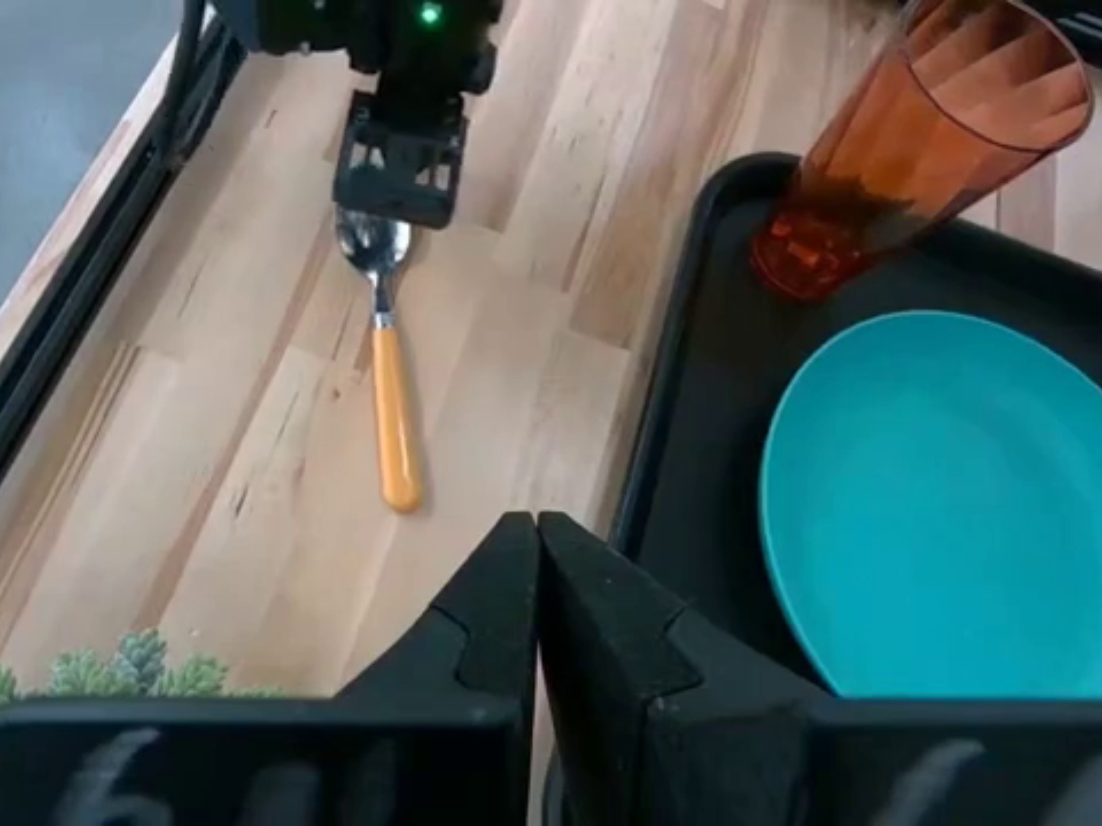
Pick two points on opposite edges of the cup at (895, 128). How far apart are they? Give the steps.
Physical size ≈ 8.0 cm
Opposite edges: (863, 77), (952, 217)
Size in the image = √((952 - 863)² + (217 - 77)²) = 166 px
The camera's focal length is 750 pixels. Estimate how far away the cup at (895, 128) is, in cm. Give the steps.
Distance = focal length · physical size / size in the image = 750 · 8.0 / 166 = 36.1 cm
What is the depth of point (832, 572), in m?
0.40
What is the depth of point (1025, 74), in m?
0.34
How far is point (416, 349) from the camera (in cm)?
40.6
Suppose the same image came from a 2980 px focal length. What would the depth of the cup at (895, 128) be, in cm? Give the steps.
Distance = focal length · physical size / size in the image = 2980 · 8.0 / 166 = 143.6 cm
